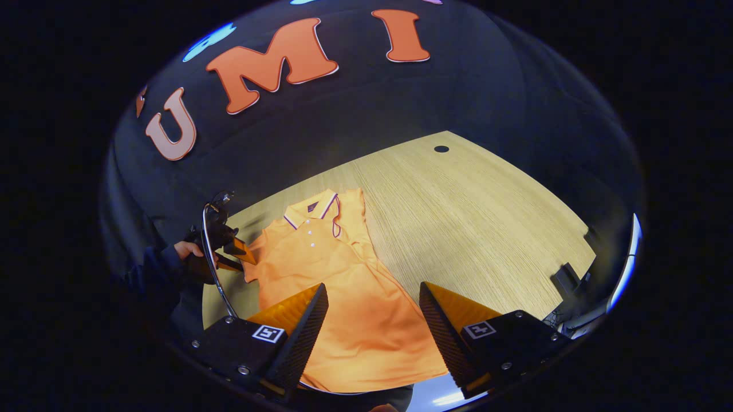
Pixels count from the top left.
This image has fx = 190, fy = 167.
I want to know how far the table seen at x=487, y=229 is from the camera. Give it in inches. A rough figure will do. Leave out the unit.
12
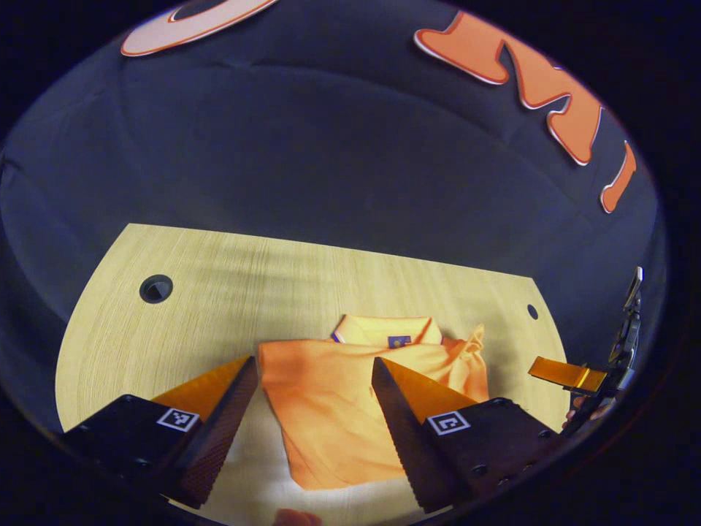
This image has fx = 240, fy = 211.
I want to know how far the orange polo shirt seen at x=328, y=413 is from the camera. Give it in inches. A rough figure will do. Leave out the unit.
8
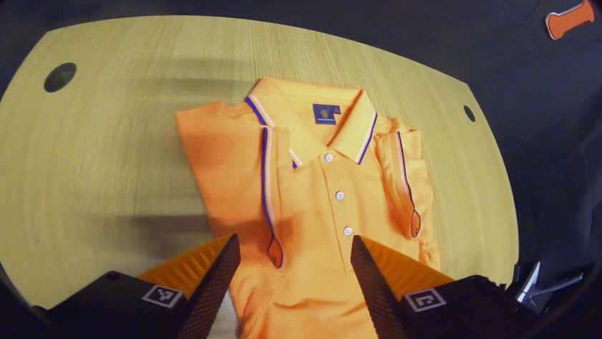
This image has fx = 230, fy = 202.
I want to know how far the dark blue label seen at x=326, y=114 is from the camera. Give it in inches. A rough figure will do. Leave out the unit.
11
